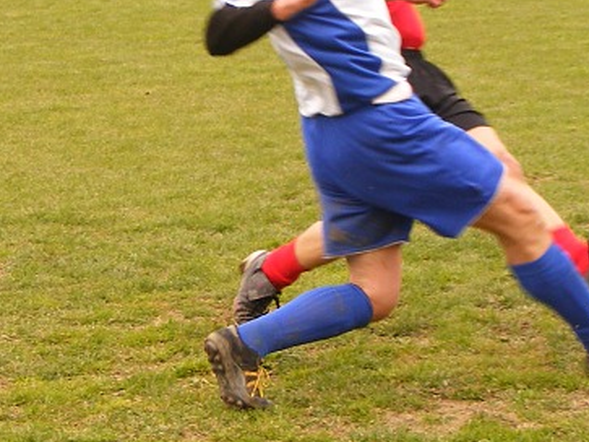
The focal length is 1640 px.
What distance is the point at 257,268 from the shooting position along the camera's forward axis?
5.87 metres

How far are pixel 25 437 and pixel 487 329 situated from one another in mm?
1835

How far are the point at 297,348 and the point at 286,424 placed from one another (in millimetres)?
817

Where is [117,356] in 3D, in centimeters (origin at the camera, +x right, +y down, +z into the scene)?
(-62, 47, 574)

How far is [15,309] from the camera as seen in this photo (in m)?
6.27

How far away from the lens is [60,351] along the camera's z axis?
5.79m

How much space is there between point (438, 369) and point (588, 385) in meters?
0.49

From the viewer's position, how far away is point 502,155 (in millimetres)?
5551

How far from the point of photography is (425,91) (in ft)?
18.9

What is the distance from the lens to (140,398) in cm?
531

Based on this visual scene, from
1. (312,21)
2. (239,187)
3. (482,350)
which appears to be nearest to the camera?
(312,21)

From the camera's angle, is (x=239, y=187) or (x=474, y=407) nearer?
(x=474, y=407)

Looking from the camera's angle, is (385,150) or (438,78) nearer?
(385,150)

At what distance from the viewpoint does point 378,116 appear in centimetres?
484

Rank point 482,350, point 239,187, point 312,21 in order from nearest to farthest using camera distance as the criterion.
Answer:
point 312,21 < point 482,350 < point 239,187

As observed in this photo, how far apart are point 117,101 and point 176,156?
5.55ft

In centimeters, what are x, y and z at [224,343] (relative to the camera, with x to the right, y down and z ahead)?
(-22, 38, 513)

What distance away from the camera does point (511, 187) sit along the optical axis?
5056mm

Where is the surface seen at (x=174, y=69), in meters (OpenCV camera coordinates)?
(-0.84, -1.07, 11.52)

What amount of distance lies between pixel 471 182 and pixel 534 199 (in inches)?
14.1

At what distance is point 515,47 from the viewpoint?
12005mm

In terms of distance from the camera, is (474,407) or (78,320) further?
(78,320)

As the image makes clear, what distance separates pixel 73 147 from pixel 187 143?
2.08ft
